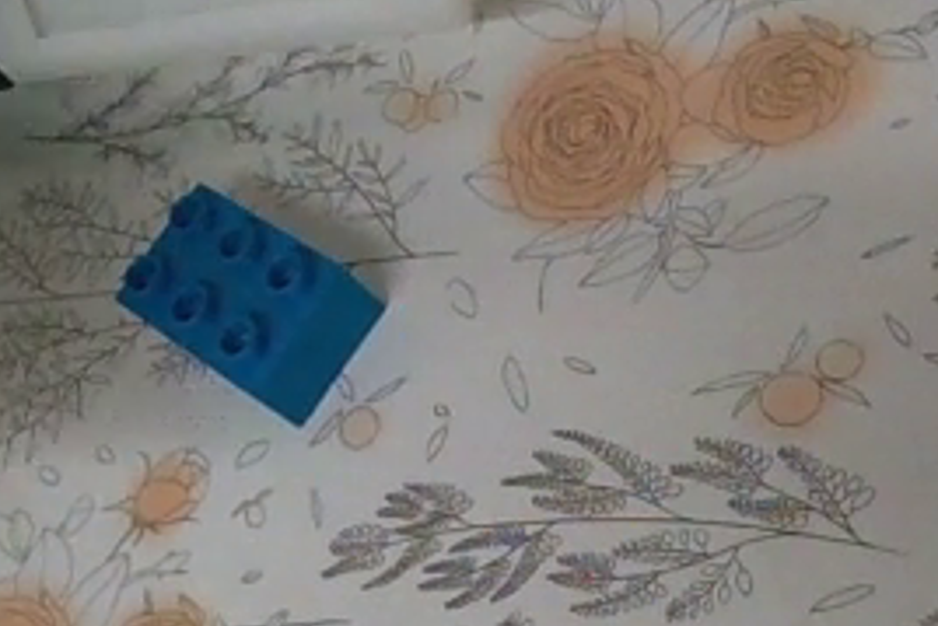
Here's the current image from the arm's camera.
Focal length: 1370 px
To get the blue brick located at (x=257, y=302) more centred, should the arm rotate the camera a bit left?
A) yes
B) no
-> A) yes
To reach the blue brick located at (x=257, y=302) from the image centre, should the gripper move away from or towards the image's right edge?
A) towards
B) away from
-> B) away from
